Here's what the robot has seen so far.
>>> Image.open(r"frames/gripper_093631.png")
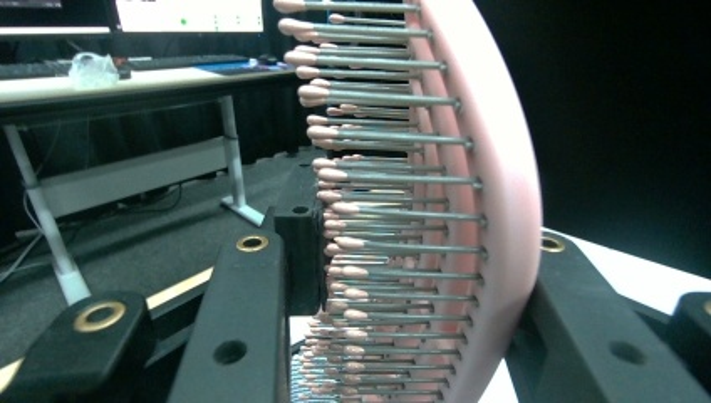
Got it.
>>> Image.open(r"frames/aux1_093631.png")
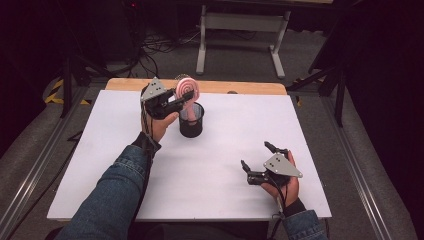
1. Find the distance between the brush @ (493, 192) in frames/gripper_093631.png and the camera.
It's roughly 6.2 centimetres from the lens.
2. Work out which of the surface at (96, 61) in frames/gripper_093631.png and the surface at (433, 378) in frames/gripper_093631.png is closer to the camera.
The surface at (433, 378) in frames/gripper_093631.png sits closer.
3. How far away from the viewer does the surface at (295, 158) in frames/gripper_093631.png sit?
It's 251.1 centimetres away.
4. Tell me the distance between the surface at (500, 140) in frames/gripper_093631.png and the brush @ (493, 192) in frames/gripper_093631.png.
0.9 centimetres
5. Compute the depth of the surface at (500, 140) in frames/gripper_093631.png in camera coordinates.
Around 6.1 centimetres.
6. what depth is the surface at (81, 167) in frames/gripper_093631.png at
Its depth is about 153.2 centimetres.
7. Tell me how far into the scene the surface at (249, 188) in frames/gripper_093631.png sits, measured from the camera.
Depth: 210.6 centimetres.
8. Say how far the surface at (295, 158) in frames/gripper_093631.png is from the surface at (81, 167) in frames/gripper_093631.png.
Just about 124.5 centimetres.
